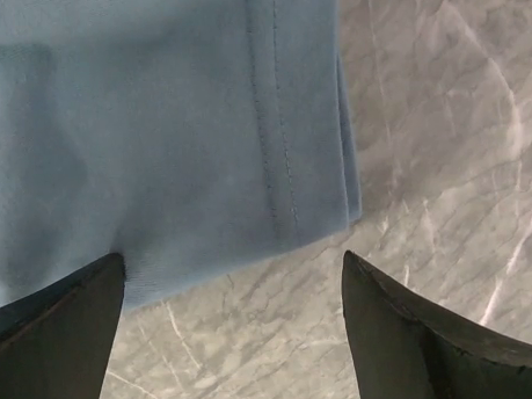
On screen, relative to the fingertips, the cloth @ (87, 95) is higher.
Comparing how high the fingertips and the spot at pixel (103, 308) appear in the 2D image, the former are higher.
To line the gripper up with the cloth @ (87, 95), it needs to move 1.5 inches to the left.
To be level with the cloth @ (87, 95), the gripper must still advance 0.9 inches.
